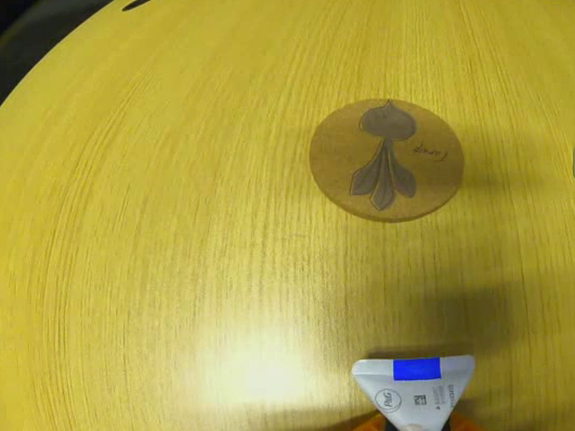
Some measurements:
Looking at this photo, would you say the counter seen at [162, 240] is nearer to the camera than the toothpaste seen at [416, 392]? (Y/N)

N.

